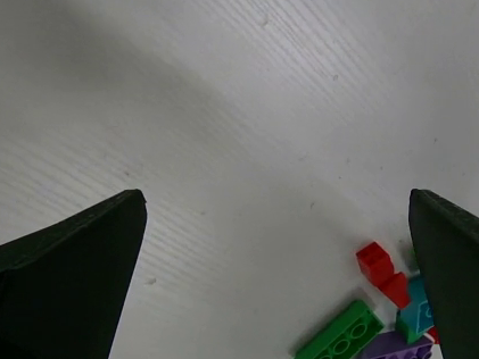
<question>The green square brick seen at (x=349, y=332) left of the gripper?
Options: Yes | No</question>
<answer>No</answer>
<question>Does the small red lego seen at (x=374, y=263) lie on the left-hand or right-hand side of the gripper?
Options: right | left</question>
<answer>right</answer>
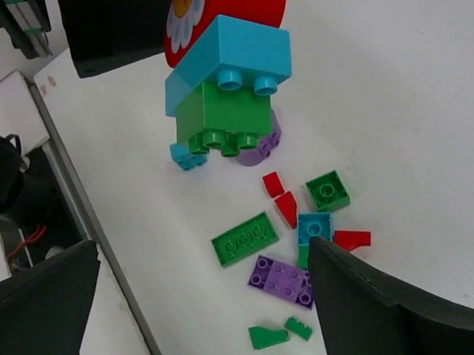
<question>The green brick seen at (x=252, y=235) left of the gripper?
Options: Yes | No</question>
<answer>No</answer>
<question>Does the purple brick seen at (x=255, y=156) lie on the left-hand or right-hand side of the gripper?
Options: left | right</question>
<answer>right</answer>
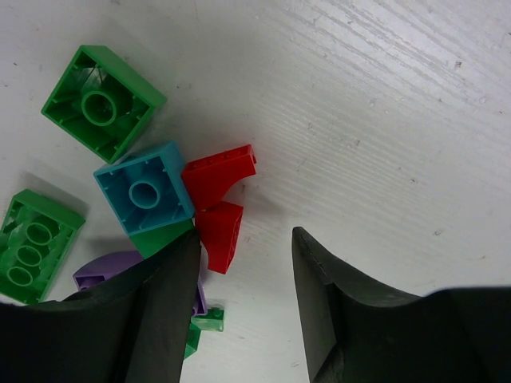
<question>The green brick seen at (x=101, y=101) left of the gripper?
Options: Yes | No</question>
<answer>Yes</answer>
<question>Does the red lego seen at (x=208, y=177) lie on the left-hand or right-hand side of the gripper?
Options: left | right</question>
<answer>left</answer>
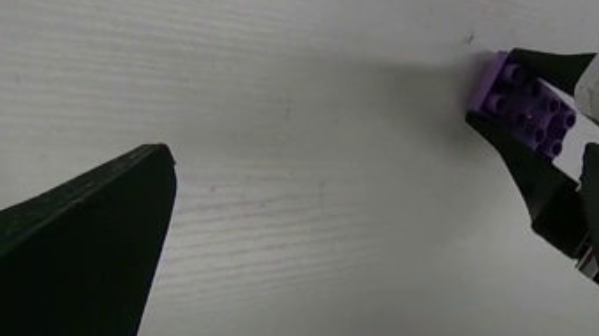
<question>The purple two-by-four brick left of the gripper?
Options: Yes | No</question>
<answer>No</answer>
